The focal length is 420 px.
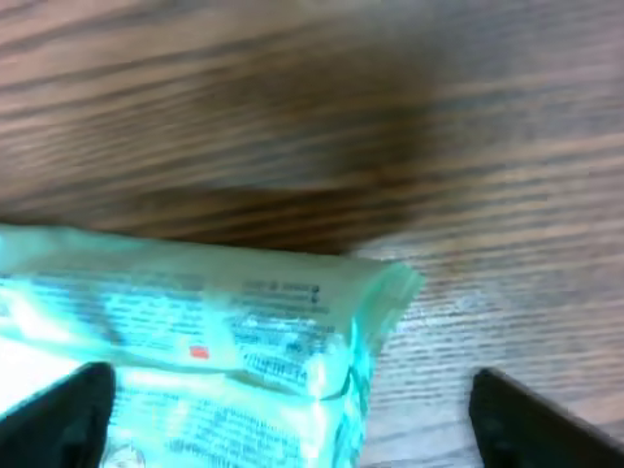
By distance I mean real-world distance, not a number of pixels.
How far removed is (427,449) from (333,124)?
10.7cm

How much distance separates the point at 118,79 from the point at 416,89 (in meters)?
0.07

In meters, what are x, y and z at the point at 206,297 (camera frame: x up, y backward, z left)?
(-0.014, -0.092, 0.023)

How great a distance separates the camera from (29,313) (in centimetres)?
10.0

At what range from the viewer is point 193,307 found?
0.305 ft

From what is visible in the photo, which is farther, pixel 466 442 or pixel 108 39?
pixel 466 442

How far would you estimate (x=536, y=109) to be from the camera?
0.311ft

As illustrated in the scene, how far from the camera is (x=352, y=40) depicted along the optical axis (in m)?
0.09

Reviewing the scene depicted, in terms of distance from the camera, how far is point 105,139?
10.3cm

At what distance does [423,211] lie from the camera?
4.16 inches

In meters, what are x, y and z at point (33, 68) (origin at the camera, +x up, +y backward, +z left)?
(0.040, -0.097, 0.067)

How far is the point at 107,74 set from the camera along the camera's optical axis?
0.10m

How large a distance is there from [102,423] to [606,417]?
13.7 centimetres

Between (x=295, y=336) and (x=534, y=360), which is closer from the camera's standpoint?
(x=295, y=336)

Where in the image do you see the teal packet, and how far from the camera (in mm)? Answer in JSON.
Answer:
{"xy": [168, 339], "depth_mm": 98}

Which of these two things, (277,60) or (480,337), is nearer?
(277,60)

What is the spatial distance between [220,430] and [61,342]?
4.6 centimetres

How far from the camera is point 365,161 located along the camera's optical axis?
102mm
